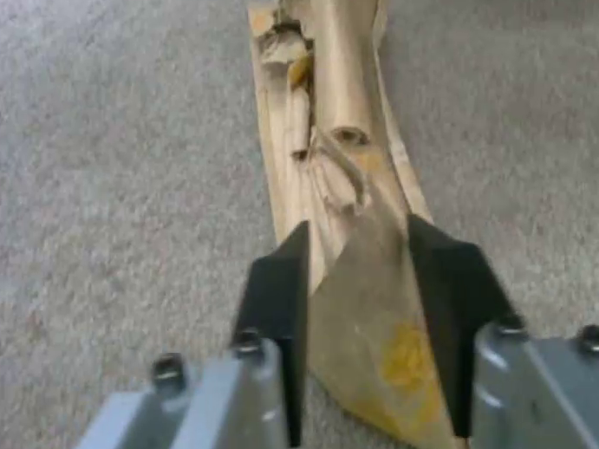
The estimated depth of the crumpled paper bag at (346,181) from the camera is 0.13 m.
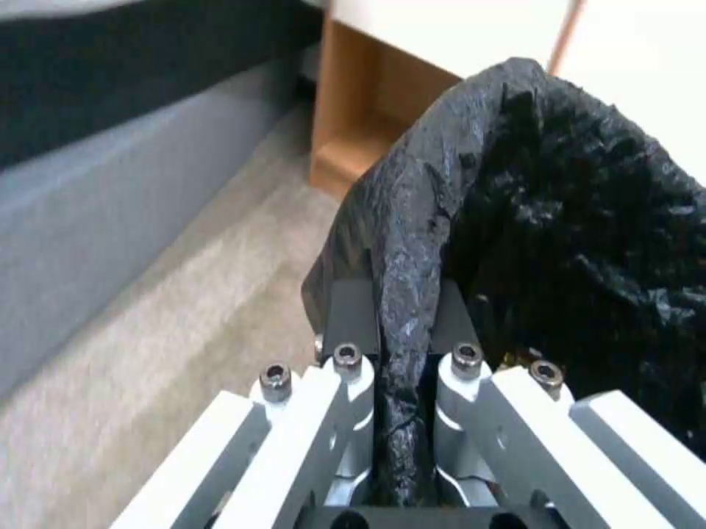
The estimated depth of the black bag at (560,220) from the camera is 0.19 m.
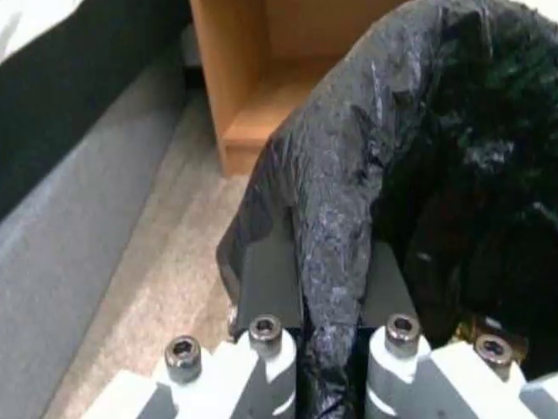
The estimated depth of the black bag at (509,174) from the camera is 0.19 m.
